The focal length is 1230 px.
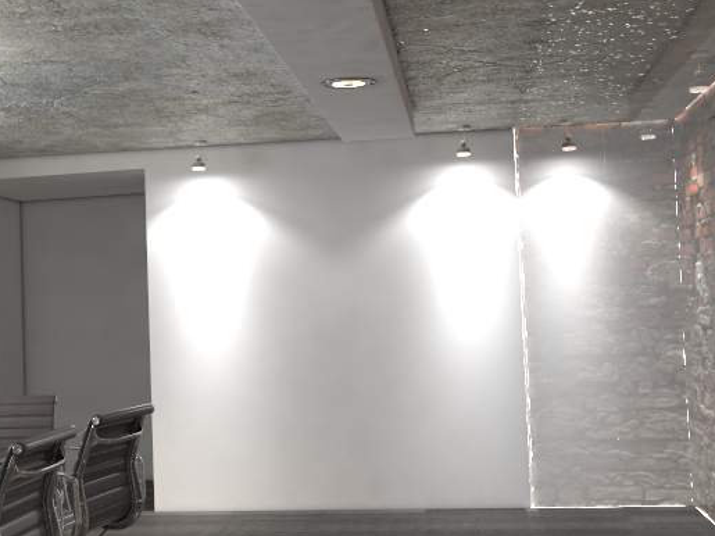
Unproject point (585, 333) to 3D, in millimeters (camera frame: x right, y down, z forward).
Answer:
(596, 173, 3290)

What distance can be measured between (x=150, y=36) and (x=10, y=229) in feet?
15.0

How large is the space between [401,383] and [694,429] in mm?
5402

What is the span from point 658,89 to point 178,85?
3675mm

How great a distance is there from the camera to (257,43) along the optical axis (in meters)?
4.57

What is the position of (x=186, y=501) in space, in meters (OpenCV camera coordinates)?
(-1.00, 1.37, 7.21)

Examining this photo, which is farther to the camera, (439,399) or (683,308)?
(439,399)

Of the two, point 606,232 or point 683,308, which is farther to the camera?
point 606,232

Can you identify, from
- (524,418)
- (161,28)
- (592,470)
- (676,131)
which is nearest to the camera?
(676,131)

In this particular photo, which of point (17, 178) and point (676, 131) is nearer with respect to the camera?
point (676, 131)

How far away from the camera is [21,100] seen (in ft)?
18.0

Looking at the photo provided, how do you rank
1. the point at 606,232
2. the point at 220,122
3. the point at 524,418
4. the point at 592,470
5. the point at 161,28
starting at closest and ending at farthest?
the point at 606,232 < the point at 592,470 < the point at 161,28 < the point at 220,122 < the point at 524,418

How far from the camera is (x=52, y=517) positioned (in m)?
3.61

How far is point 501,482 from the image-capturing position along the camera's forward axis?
7054 millimetres

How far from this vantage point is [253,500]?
7.17 metres

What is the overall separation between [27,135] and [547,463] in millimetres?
3261

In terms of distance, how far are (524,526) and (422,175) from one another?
6.73 feet

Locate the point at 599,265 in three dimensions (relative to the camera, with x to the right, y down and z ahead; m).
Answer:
(0.55, -0.01, 2.87)

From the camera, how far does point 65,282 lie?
28.6 feet

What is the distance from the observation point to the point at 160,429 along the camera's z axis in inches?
285

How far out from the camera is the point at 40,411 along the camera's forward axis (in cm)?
506

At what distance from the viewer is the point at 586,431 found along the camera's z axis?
3382 mm

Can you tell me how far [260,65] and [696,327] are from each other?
351 cm
